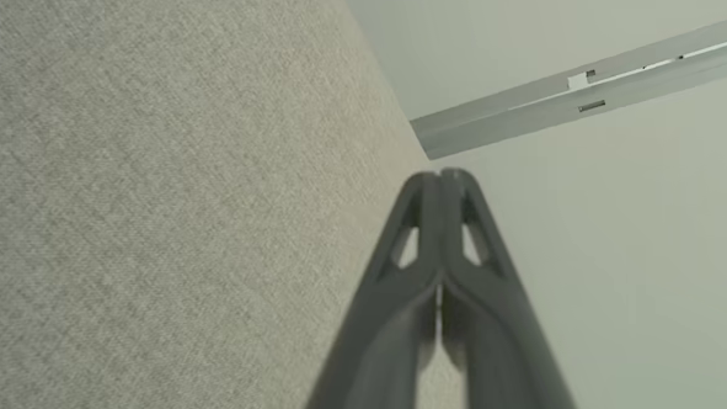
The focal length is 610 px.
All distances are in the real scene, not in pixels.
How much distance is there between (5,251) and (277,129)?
0.440 feet

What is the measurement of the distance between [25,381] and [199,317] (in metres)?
0.06

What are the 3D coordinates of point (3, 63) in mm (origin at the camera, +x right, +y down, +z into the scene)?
(-98, -39, 170)

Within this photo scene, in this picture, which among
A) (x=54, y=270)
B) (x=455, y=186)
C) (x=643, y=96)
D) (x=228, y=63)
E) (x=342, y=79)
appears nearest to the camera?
(x=455, y=186)

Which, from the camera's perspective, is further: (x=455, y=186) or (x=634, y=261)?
(x=634, y=261)

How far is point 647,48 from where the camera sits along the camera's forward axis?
673 millimetres

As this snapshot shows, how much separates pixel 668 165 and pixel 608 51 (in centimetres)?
17.9

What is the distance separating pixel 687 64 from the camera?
2.180ft

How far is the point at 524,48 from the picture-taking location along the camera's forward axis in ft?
2.38

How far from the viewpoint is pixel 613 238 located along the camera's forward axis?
843 mm

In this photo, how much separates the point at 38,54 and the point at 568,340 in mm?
939

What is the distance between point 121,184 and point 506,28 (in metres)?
0.61

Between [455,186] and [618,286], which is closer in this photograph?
[455,186]

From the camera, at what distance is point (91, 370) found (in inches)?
6.91

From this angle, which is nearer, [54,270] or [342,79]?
[54,270]

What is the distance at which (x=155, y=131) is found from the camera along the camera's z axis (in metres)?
0.21

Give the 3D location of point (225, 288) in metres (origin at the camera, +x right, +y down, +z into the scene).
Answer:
(-0.048, 0.030, 0.225)

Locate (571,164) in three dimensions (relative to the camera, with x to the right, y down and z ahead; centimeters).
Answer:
(28.4, -5.5, 79.5)

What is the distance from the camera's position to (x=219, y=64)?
0.25 metres

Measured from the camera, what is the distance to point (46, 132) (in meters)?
0.18

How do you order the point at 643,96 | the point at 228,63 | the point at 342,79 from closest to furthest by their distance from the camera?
the point at 228,63
the point at 342,79
the point at 643,96

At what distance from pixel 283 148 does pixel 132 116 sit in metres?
0.08

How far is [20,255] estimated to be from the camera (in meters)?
0.17
